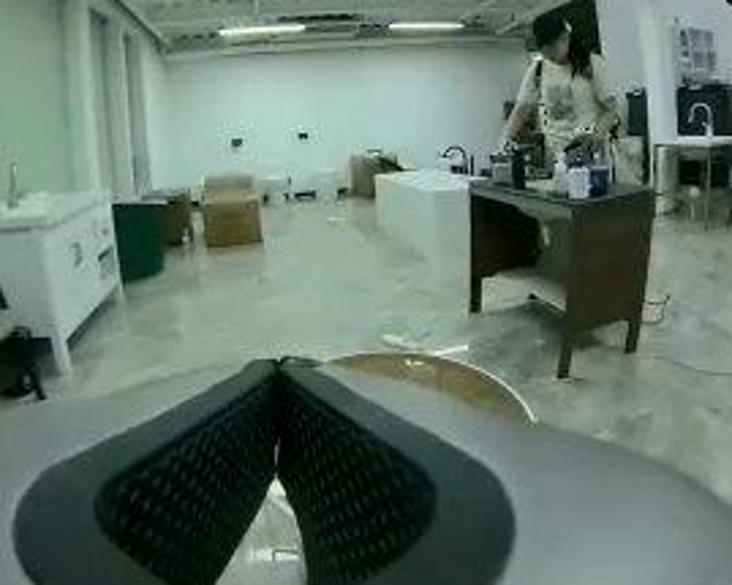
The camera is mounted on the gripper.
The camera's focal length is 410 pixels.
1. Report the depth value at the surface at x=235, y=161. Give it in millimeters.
4945 millimeters.
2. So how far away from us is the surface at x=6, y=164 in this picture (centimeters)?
187.5 centimeters.
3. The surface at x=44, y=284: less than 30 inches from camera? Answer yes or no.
No.
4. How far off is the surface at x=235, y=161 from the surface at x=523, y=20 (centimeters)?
452.8 centimeters.
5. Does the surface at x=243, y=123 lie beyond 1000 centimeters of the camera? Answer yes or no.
No.
